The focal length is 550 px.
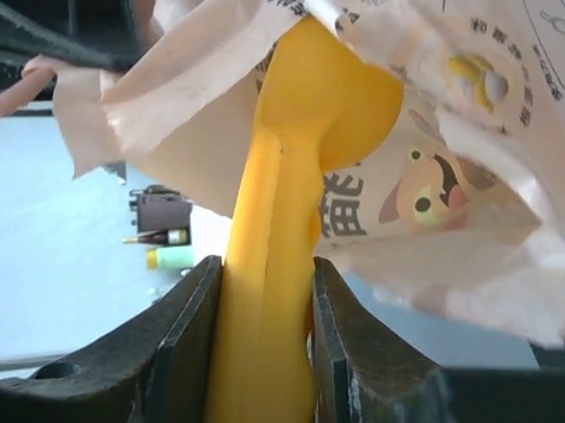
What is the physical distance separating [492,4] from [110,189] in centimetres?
313.0

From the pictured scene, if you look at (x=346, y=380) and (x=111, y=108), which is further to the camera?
(x=111, y=108)

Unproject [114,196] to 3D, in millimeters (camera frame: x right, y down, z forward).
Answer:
(-938, -83, 3077)

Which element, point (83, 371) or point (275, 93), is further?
point (275, 93)

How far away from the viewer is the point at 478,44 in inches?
5.33

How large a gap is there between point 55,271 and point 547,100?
115.87 inches

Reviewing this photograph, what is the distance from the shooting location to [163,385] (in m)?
0.07

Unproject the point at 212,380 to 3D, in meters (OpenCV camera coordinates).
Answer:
(-0.014, 0.033, 0.109)

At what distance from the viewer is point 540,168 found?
12.6cm

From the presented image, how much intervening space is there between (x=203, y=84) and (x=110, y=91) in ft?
0.11

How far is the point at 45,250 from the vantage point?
2.86 meters

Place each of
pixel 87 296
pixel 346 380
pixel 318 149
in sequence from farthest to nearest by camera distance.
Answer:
pixel 87 296
pixel 318 149
pixel 346 380

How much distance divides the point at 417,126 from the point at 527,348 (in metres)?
0.25

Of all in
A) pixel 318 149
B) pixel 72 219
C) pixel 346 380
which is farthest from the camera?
pixel 72 219

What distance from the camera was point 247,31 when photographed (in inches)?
6.36

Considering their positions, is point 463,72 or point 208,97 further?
point 208,97

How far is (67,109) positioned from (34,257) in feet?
9.61

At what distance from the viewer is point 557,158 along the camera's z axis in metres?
0.13

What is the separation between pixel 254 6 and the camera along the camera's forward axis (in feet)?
0.54

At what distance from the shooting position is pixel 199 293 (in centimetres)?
11.2

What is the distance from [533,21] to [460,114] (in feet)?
0.12

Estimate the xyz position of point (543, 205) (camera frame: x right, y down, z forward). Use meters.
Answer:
(0.059, -0.001, 0.124)

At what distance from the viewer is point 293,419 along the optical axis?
105 millimetres
